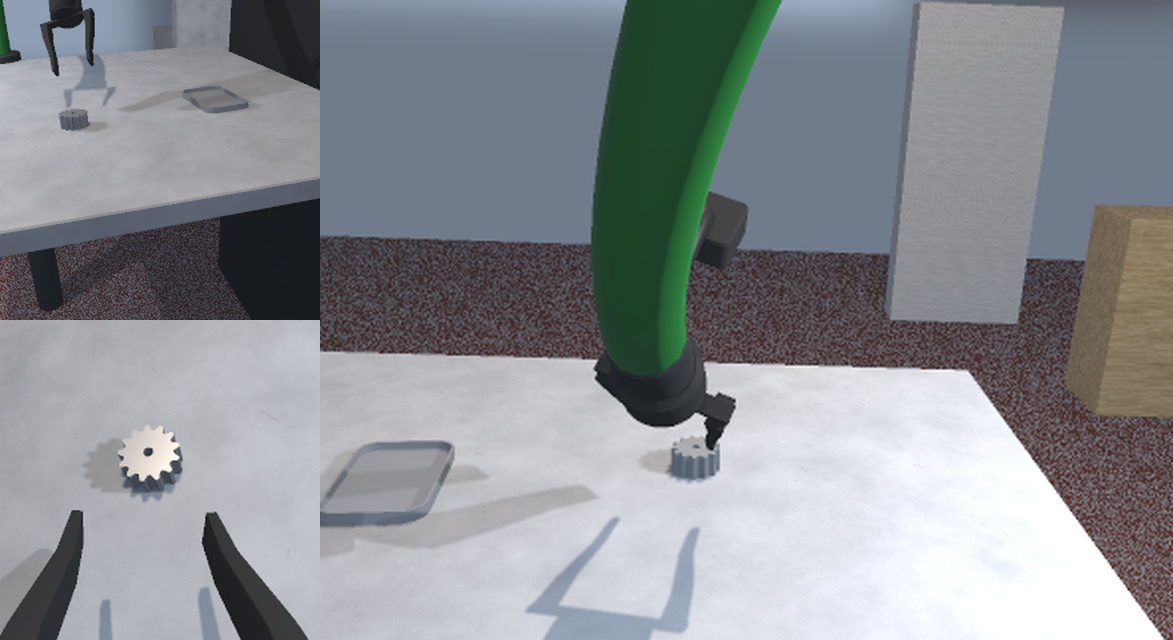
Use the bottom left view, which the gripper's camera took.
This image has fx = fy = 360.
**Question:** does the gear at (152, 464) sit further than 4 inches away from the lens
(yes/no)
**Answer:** Yes.

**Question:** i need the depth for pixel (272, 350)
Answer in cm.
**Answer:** 28.2 centimetres.

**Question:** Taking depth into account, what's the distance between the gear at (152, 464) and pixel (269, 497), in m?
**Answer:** 0.080 metres.

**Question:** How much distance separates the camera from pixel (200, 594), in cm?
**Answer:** 21.7 centimetres.

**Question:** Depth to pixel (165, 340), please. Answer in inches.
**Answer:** 12.0 inches.

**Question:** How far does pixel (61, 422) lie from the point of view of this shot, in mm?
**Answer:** 288 millimetres.

